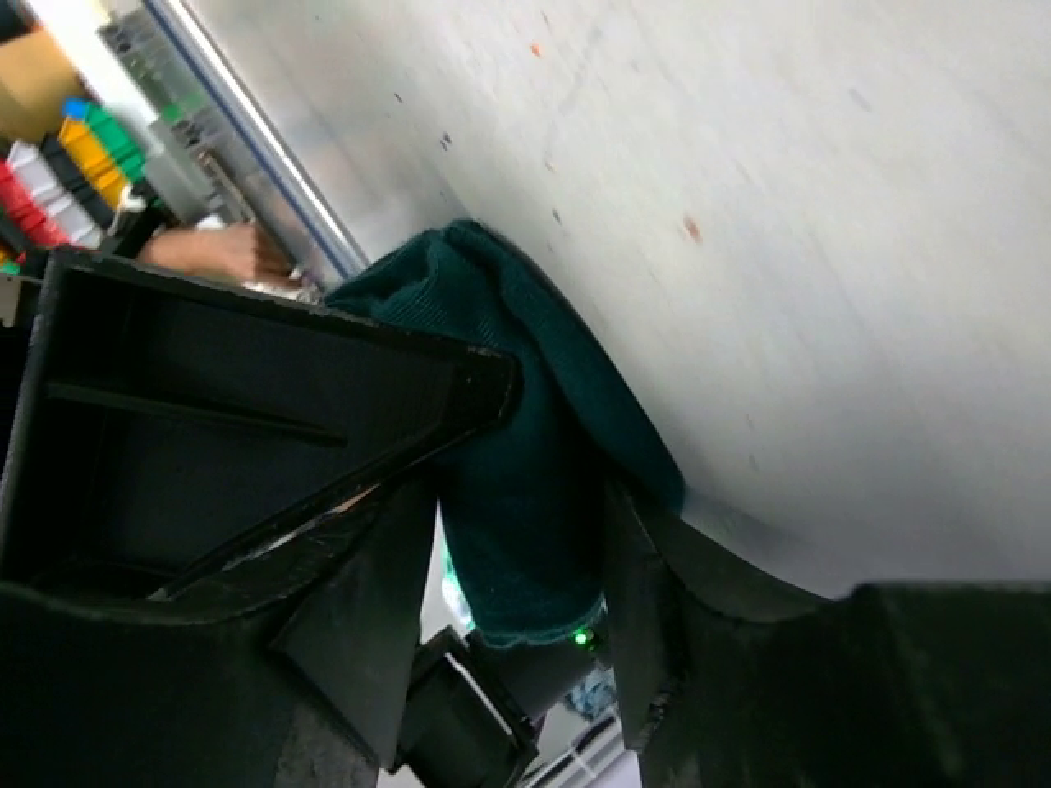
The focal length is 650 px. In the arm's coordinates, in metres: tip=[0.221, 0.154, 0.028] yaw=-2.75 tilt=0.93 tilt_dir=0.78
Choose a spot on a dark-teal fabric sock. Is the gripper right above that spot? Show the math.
Dark-teal fabric sock: pixel (519, 491)
Spot straight below the gripper: (515, 470)
Gap right in the image ≈ 0.008 m
Gap up in the image ≈ 0.014 m (measured in the arm's xy plane; from this camera angle, the point appears below the landing spot)
Image right, in the arm's axes = (cos(yaw), sin(yaw)) = (cos(-2.75), sin(-2.75)) = (-0.924, -0.382)
Image up, in the arm's axes = (-sin(yaw), cos(yaw)) = (0.382, -0.924)
Move = gap right × image right + gap up × image up = 0.008 × (-0.924, -0.382) + 0.014 × (0.382, -0.924) = (-0.002, -0.016) m
Goal = tip + move = (0.221, 0.154) + (-0.002, -0.016) = (0.219, 0.138) m
Distance to move = √((-0.002)² + (-0.016)²) = 0.016 m
Lined up (within 0.02 m)? 0.016 < 0.02, so yes
